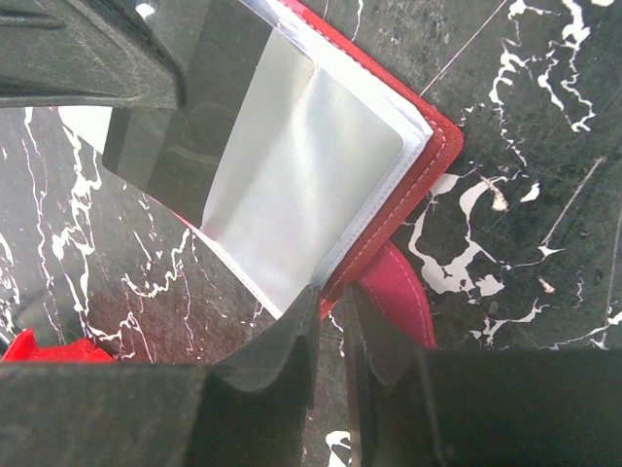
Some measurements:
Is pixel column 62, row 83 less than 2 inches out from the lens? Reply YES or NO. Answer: NO
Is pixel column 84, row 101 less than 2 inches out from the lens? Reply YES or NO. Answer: NO
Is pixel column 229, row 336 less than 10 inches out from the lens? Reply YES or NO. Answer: YES
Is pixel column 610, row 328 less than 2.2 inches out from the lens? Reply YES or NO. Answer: NO
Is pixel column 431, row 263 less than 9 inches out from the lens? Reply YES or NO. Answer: YES
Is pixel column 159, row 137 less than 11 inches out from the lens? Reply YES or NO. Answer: YES
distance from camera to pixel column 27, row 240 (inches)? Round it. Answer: 12
